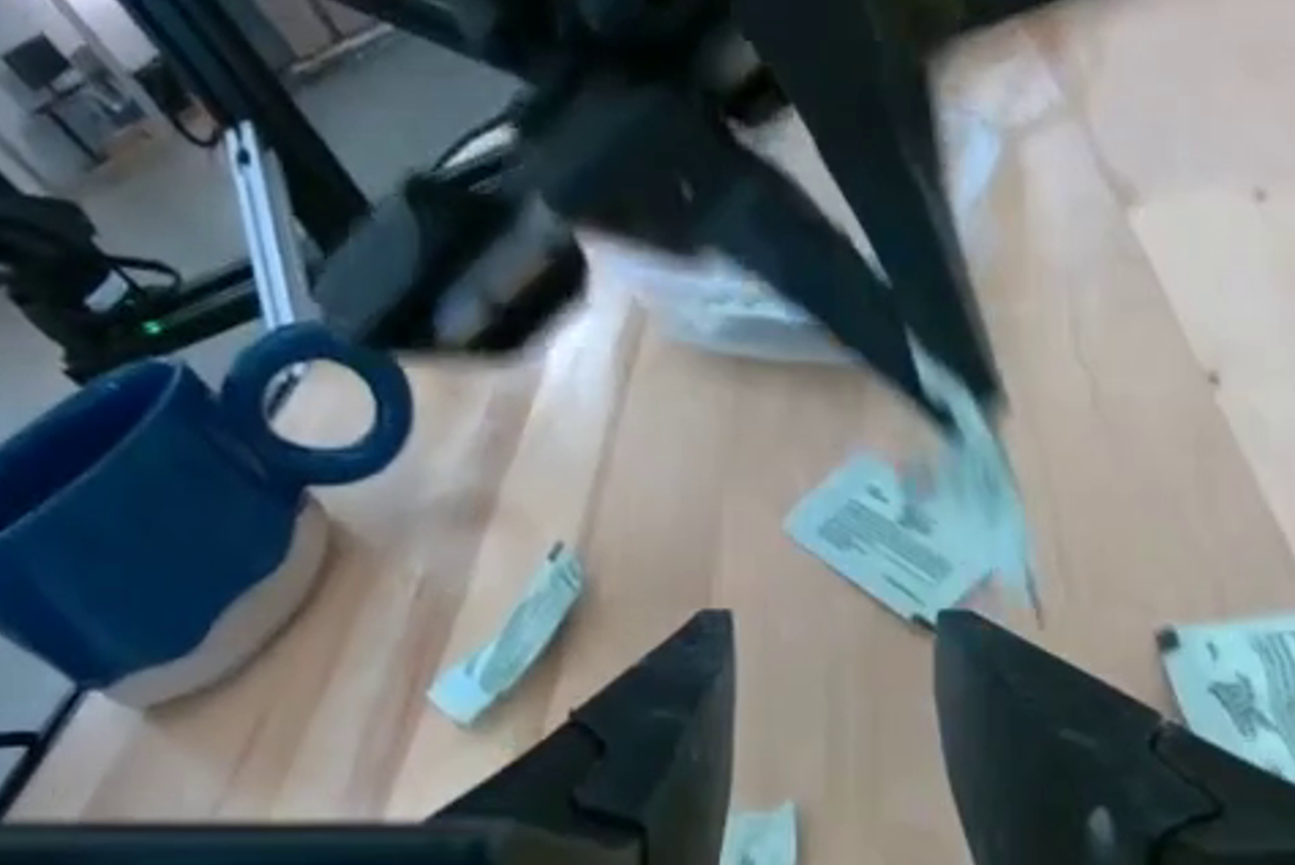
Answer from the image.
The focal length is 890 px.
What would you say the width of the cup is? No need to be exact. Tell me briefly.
Edge to edge, the cup spans 5 inches.
